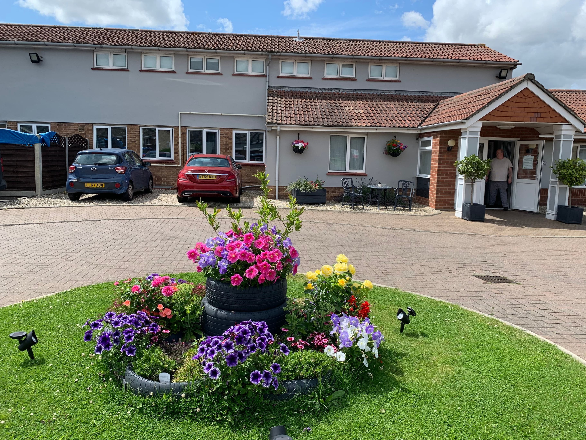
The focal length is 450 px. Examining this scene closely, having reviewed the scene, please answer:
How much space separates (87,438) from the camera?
3.03 m

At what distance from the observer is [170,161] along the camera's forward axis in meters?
20.4

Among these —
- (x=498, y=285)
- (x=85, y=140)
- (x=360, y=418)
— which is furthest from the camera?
(x=85, y=140)

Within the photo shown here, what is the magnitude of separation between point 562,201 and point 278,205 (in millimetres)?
9331

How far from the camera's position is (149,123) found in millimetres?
20247

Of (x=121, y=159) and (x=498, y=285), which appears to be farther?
(x=121, y=159)

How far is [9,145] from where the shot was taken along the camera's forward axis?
51.4 ft

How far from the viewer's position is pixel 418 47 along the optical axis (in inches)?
876

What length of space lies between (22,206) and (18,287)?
914 centimetres

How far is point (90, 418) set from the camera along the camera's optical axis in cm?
324

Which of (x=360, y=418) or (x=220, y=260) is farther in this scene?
(x=220, y=260)

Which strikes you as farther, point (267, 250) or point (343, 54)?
point (343, 54)

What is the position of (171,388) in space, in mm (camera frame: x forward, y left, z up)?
(3432, 922, -1280)

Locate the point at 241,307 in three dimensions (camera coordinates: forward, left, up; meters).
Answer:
(4.08, 0.47, -0.79)

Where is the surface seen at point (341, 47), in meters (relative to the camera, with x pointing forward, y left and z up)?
(21.35, -2.32, 8.24)

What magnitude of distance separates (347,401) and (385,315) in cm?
205

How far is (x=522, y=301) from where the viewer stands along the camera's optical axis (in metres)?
6.24

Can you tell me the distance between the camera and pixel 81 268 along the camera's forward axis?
7294 mm

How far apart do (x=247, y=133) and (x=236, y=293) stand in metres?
17.1

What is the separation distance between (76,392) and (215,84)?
1829 centimetres

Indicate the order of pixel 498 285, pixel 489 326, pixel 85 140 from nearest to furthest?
pixel 489 326
pixel 498 285
pixel 85 140

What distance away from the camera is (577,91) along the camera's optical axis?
778 inches

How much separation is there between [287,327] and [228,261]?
837mm
